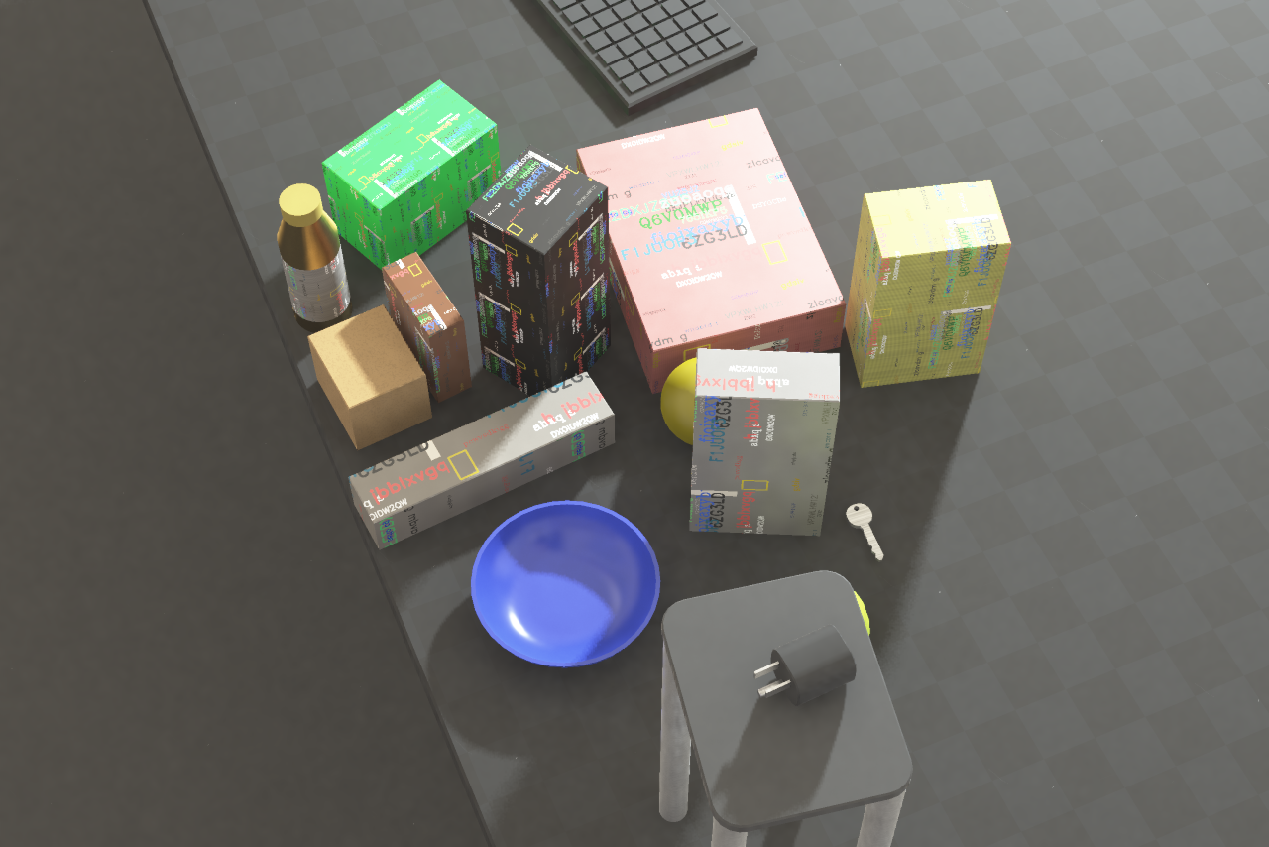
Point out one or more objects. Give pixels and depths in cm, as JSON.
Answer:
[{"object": "plug", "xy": [810, 665], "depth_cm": 108.2}, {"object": "box", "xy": [540, 272], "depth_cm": 138.7}]

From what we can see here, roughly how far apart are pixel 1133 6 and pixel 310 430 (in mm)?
1019

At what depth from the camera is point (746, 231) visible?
1.55 meters

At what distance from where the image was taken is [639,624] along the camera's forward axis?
1398 mm

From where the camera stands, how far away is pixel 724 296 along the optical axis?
59.59 inches

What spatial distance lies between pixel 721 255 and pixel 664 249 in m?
0.04

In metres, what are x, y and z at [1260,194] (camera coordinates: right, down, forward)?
(0.507, -0.185, 1.640)

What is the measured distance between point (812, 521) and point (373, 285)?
403mm

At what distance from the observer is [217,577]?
217.0cm

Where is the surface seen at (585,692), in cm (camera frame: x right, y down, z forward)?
(-3.4, 18.5, 139.5)

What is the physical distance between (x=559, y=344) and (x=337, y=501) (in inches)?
32.02

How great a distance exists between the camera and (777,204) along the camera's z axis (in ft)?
5.13

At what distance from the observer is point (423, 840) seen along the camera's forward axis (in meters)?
2.00

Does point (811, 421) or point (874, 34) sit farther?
point (874, 34)

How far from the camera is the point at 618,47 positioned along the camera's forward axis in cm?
171.1

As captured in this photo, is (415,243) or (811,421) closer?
(811,421)

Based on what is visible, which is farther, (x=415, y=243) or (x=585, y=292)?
(x=415, y=243)

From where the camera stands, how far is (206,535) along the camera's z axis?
2199mm
